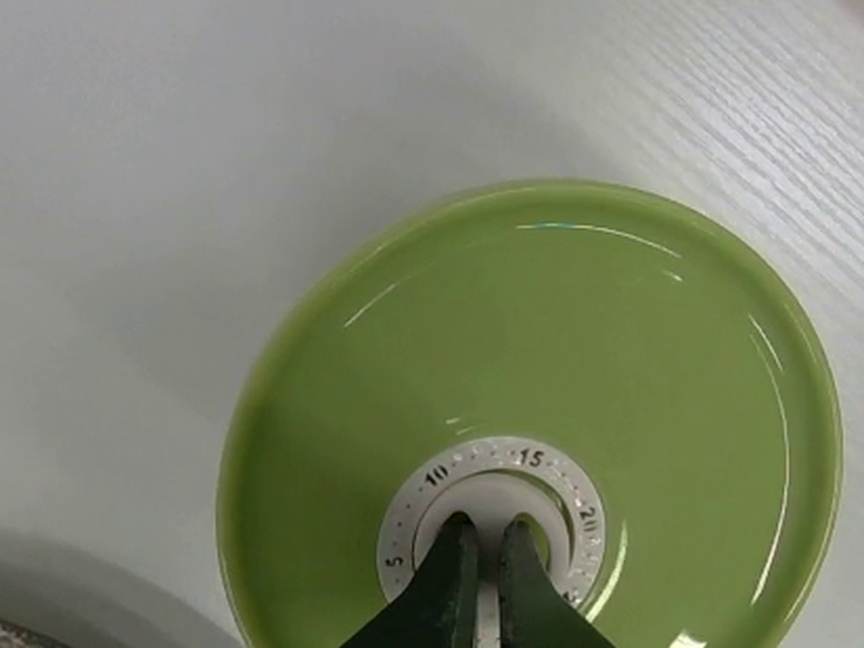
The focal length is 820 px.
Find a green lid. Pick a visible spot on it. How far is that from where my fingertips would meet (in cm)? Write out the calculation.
Where the fingertips would meet: pixel (484, 541), depth ≈ 14.9 cm
Green lid: pixel (582, 318), depth ≈ 13.8 cm
Ahead = object depth − fingertip depth = 13.8 − 14.9 = -1.1 cm
Right of the fingertips ≈ 1.6 cm
Down from the fingertips ≈ -3.9 cm
Straight-line distance = √(ahead² + right² + down²) = √((-1.1)² + 1.6² + (-3.9)²) = 4.4 cm
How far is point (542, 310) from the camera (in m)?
0.14
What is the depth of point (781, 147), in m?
0.21
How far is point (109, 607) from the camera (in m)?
0.23
